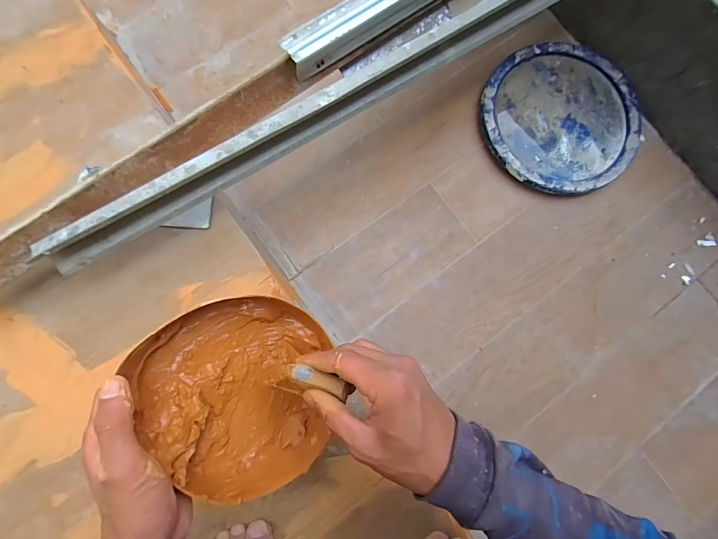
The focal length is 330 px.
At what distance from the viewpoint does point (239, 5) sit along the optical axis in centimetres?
67.6

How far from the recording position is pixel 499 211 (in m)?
0.628

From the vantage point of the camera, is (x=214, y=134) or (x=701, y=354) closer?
(x=214, y=134)

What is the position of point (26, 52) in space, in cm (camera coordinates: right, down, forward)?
(-48.3, -31.4, 48.5)

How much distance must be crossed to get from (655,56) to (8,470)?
3.788 ft

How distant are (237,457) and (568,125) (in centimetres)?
76.9

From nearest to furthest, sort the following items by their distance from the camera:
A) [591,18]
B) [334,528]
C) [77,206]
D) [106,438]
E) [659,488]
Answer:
1. [106,438]
2. [77,206]
3. [334,528]
4. [659,488]
5. [591,18]

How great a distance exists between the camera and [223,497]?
27.4cm

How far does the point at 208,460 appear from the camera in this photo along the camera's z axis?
302 millimetres

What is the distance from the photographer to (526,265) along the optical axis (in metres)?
0.625

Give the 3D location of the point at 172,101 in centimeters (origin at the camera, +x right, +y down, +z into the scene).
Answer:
(-35.9, -32.4, 64.4)

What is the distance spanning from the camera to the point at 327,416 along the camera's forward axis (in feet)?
0.840

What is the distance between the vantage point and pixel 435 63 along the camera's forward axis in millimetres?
438

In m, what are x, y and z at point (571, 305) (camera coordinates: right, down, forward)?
(0.392, 0.067, 0.617)

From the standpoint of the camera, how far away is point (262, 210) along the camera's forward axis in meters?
0.621

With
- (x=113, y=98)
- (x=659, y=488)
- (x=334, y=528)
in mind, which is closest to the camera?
(x=334, y=528)

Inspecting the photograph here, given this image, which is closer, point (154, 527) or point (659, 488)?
point (154, 527)

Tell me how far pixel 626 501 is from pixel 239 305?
0.737 m

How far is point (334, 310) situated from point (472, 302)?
251 mm

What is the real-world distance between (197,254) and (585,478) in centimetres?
74.4

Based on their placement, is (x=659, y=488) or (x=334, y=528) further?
(x=659, y=488)

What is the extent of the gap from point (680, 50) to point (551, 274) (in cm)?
41.8

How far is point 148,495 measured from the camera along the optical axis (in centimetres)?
22.1
